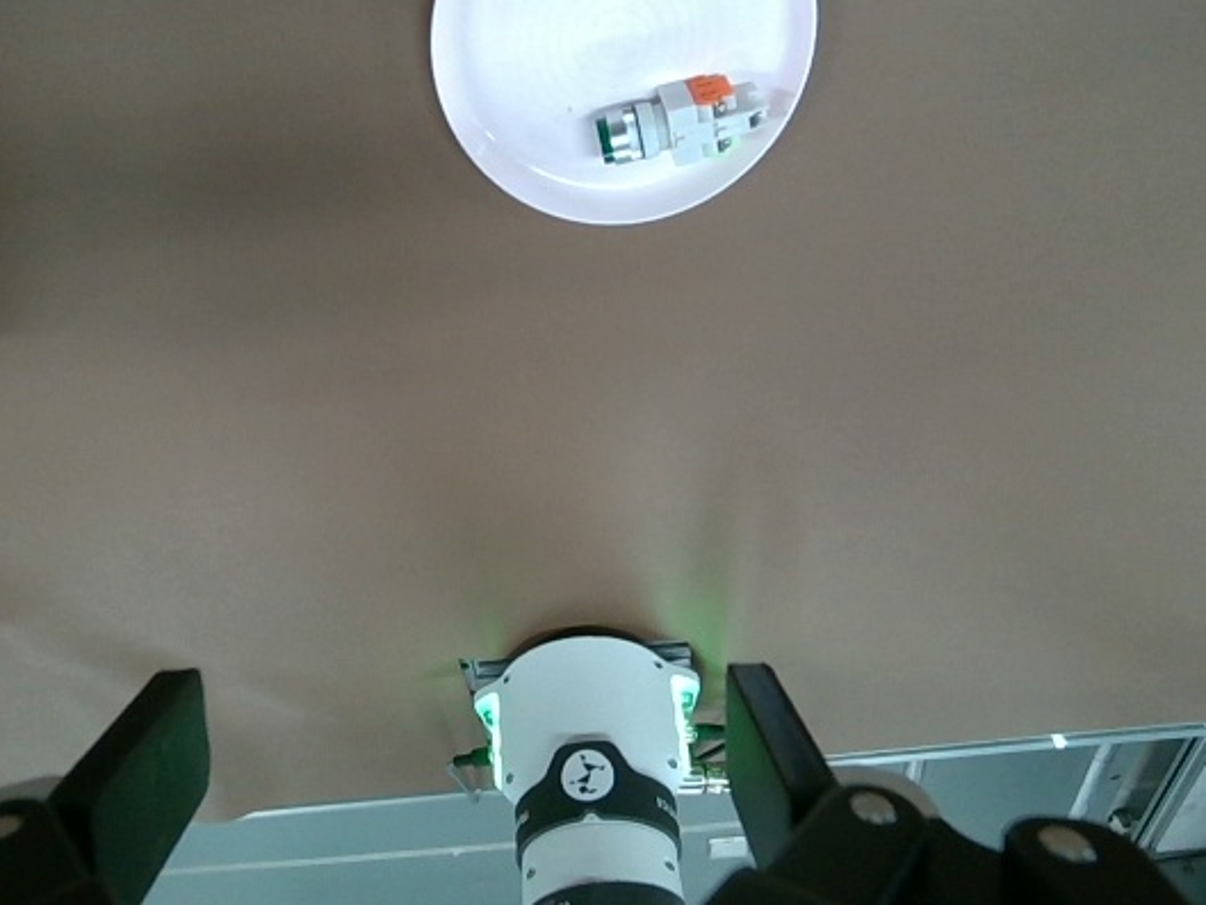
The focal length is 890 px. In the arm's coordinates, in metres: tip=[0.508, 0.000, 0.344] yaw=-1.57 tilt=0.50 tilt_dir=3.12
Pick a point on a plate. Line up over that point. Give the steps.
Plate: pixel (541, 17)
Going straight down, the gripper lands at: (503, 87)
Offset right in the picture ≈ 0.019 m
Offset up in the picture ≈ 0.035 m
Picture right, in the arm's axes = (cos(yaw), sin(yaw)) = (cos(-1.57), sin(-1.57)) = (0.001, -1.000)
Picture up, in the arm's axes = (-sin(yaw), cos(yaw)) = (1.000, 0.001)
Move = offset right × picture right + offset up × picture up = 0.019 × (0.001, -1.000) + 0.035 × (1.000, 0.001) = (0.035, -0.019) m
Goal = tip + move = (0.508, 0.000) + (0.035, -0.019) = (0.543, -0.019) m
Length of the move = √(0.035² + (-0.019)²) = 0.040 m
Lined up already (within 0.02 m)? 0.040 ≥ 0.02, so no
